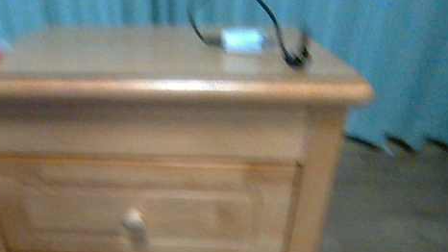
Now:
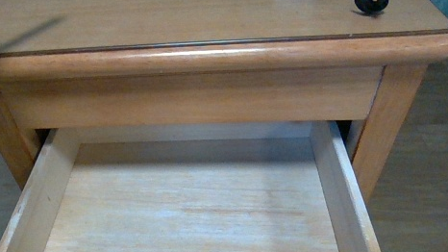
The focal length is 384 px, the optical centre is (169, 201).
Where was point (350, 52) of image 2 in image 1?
[278, 92]
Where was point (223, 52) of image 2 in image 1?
[168, 86]
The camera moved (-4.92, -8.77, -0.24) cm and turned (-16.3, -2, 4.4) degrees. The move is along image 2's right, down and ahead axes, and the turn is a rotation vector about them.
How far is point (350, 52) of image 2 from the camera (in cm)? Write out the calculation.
Same point in image 1: (278, 92)
Lens distortion: small
With the camera's turn undone = (278, 92) rotated by (16.3, 2, -4.4) degrees = (295, -53)
Disparity in y = -53 - 52 = -105 px
Pixels from centre = -53 - 201 = -254 px
Depth = (focal length * move down - pixels from centre * move ahead) / disparity = (384 * (-8.77) - (-254) * (-0.24)) / (-105) = (-3367.68 - 60.96) / (-105) = -3428.64 / (-105) = 32.7 cm
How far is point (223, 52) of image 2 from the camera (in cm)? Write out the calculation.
Same point in image 1: (168, 86)
Lens distortion: small
With the camera's turn undone = (168, 86) rotated by (16.3, 2, -4.4) degrees = (168, -48)
Disparity in y = -48 - 52 = -100 px
Pixels from centre = -48 - 201 = -249 px
Depth = (focal length * move down - pixels from centre * move ahead) / disparity = (384 * (-8.77) - (-249) * (-0.24)) / (-100) = (-3367.68 - 59.76) / (-100) = -3427.44 / (-100) = 34.3 cm
